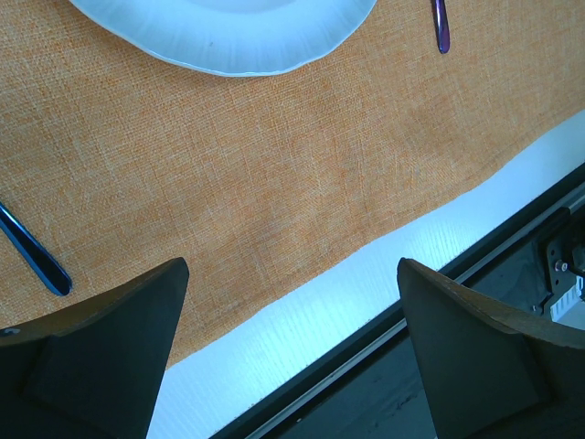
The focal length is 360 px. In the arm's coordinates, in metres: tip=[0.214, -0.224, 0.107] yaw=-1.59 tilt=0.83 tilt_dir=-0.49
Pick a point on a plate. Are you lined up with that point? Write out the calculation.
Plate: pixel (218, 37)
Going straight down, the gripper lands at: (230, 230)
Offset right in the image ~ -0.014 m
Offset up in the image ~ 0.104 m
Image right, in the arm's axes = (cos(yaw), sin(yaw)) = (cos(-1.59), sin(-1.59)) = (-0.019, -1.000)
Image up, in the arm's axes = (-sin(yaw), cos(yaw)) = (1.000, -0.019)
Move = offset right * image right + offset up * image up = -0.014 * (-0.019, -1.000) + 0.104 * (1.000, -0.019) = (0.104, 0.012) m
Goal = tip + move = (0.214, -0.224) + (0.104, 0.012) = (0.318, -0.212) m
Length of the move = sqrt(0.104**2 + 0.012**2) = 0.105 m
Lined up (within 0.02 m)? 0.105 >= 0.02, so no
